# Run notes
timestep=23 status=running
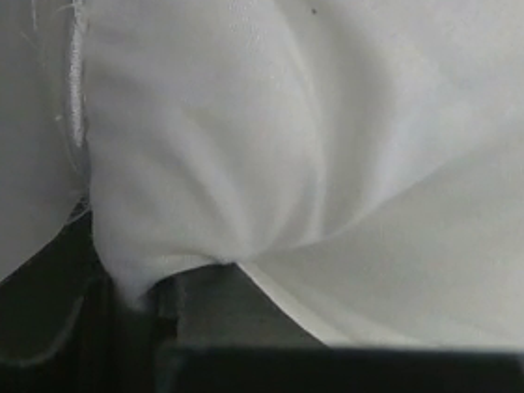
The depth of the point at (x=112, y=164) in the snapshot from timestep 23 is 111 millimetres.
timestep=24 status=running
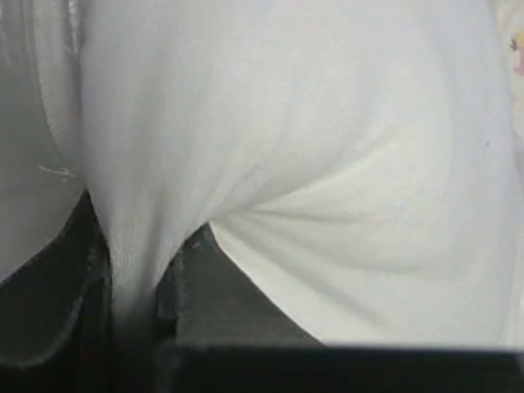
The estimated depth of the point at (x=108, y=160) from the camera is 126 millimetres.
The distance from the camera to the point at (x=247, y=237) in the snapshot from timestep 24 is 152 millimetres.
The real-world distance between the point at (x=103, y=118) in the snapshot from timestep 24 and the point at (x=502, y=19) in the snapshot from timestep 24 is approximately 639 millimetres.
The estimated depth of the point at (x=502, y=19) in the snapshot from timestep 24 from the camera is 694 millimetres.
